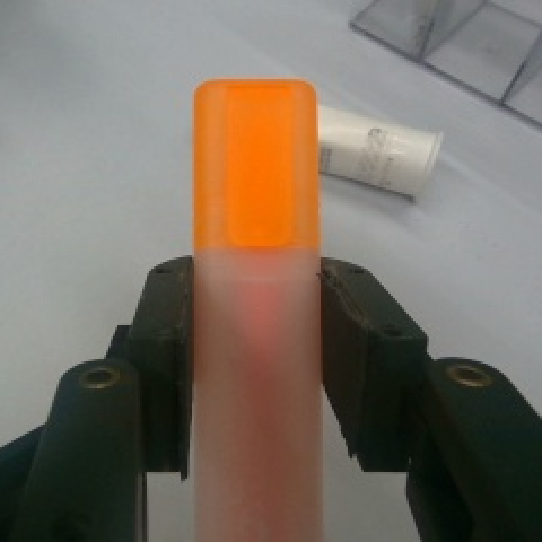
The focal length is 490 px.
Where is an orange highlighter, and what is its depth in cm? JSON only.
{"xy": [256, 446], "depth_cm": 8.3}
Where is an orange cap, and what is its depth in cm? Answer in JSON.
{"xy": [256, 116], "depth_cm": 8.6}
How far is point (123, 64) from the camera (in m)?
0.243
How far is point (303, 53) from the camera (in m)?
0.237
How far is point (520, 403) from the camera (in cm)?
6.3
